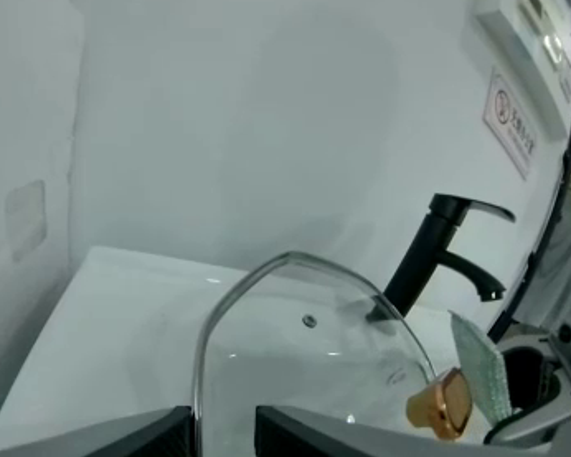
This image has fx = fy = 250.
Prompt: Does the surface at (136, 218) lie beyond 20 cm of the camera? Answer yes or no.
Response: Yes

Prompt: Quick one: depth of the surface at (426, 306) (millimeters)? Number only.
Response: 455

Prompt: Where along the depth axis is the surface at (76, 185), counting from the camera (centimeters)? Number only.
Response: 22

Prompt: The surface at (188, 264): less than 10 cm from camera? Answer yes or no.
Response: No

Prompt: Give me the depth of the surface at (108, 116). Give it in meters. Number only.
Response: 0.21

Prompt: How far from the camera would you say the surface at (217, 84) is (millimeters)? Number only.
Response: 245

